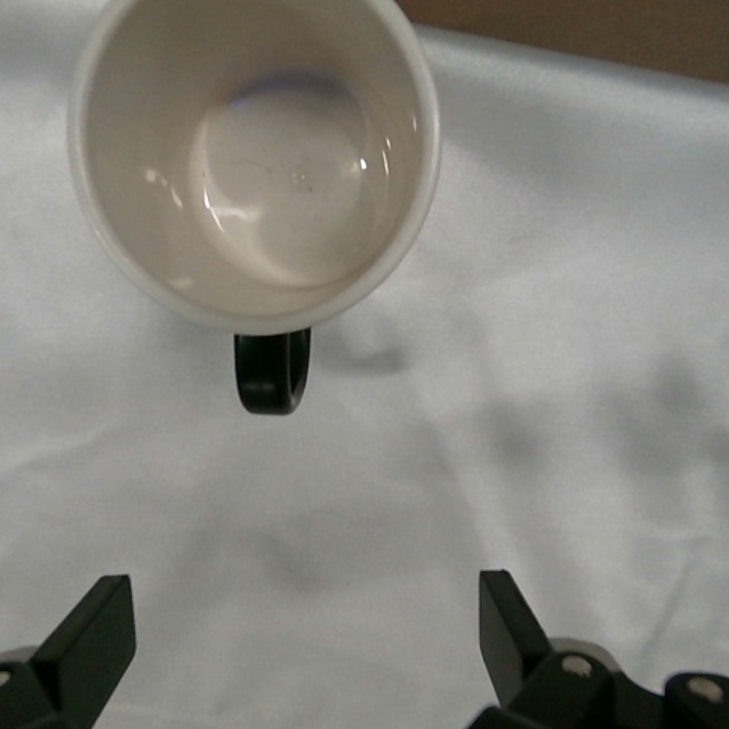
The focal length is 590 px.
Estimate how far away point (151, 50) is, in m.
0.151
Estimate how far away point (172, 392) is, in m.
0.247
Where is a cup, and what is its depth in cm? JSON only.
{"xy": [315, 205], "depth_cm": 20.1}
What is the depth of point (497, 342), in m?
0.236
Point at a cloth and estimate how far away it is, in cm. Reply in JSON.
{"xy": [574, 401], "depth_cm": 24.0}
